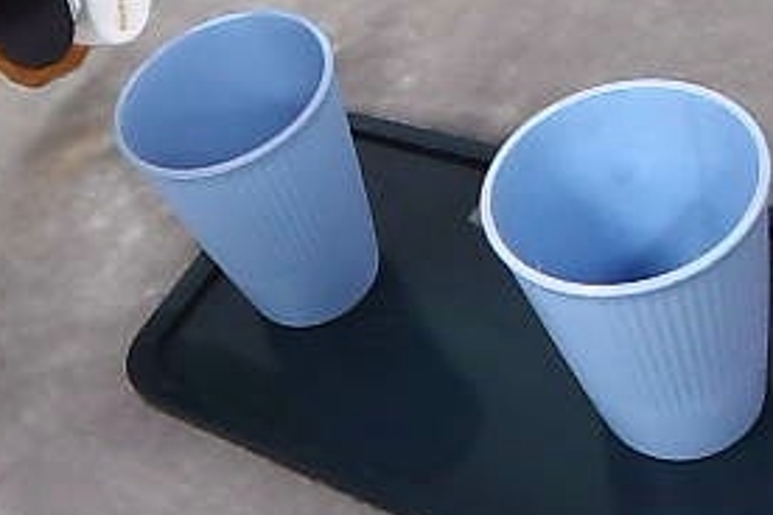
Q1. Which border of the image, right or left, is nearer to the cup?
A1. Right.

Q2. I want a half-size crop that includes the cup. Which half do I discard, right or left?
A2. Left.

